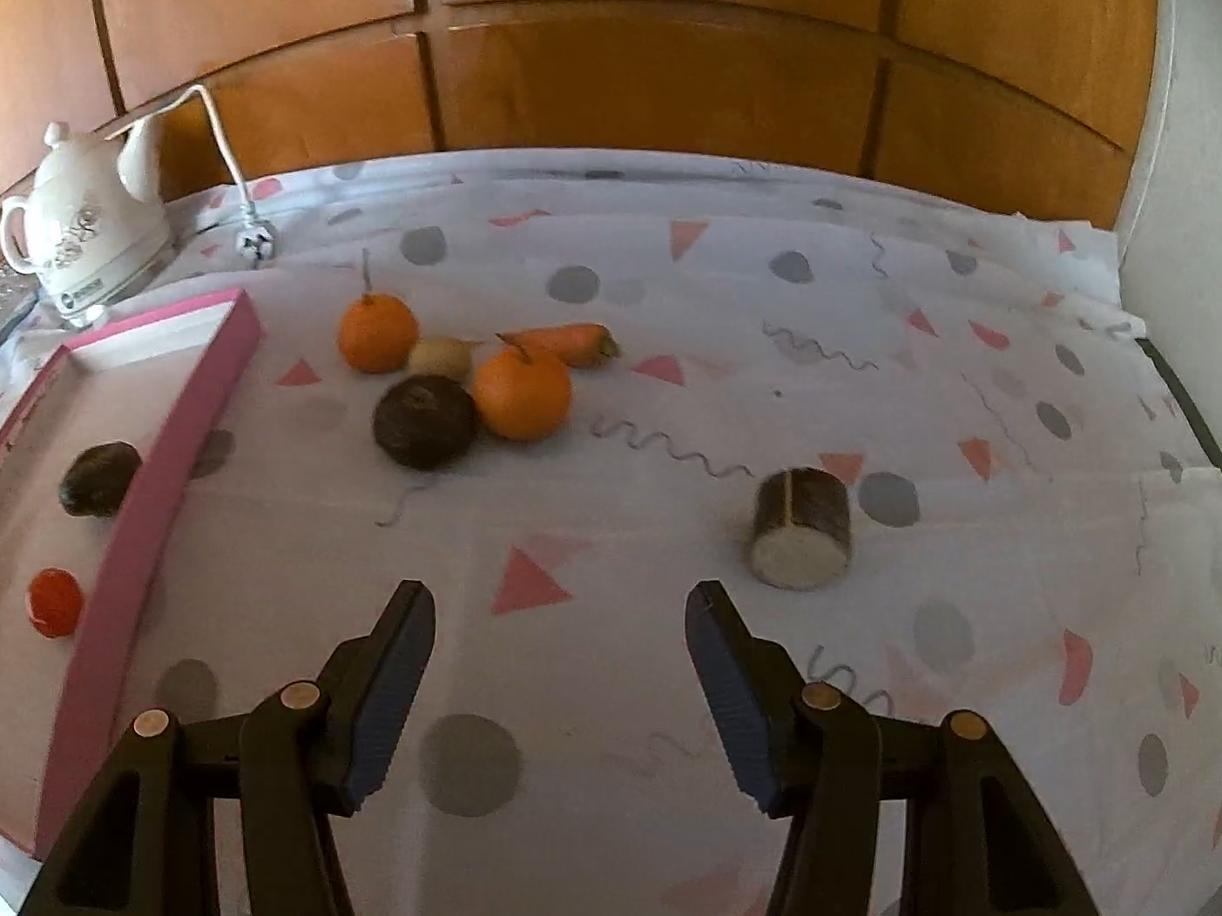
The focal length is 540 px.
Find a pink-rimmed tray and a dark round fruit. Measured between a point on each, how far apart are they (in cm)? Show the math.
Pink-rimmed tray: pixel (103, 391), depth ~ 25.4 cm
Dark round fruit: pixel (422, 418), depth ~ 20.1 cm
Gap in the image plane ~ 24.5 cm
Depth gap = 25.4 - 20.1 = 5.3 cm
Straight-line distance = sqrt(gap in the image plane**2 + depth gap**2) = sqrt(24.5**2 + 5.3**2) = 25.1 cm
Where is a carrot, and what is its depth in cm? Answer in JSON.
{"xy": [582, 344], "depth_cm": 23.9}
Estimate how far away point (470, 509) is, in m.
0.195
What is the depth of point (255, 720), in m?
0.065
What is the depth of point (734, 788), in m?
0.122
